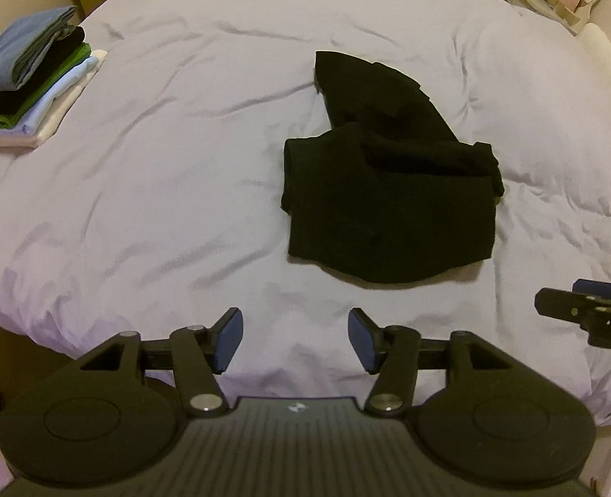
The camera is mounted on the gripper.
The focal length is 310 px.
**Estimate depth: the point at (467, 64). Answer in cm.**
about 57.7 cm

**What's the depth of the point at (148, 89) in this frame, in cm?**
about 49.3 cm

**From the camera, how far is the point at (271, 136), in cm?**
about 46.5 cm

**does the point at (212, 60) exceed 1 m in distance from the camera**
no

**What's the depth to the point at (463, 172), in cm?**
about 44.1 cm

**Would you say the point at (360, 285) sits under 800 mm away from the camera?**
yes

